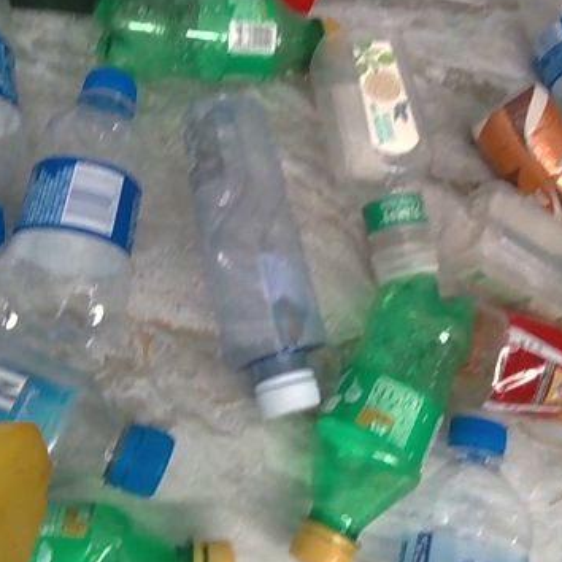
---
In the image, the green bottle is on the right.
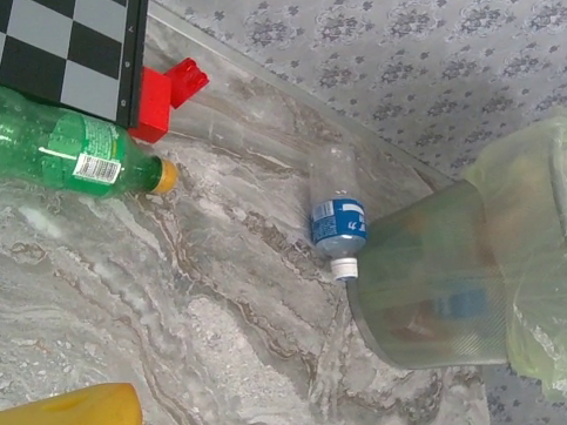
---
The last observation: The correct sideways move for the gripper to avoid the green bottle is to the right.
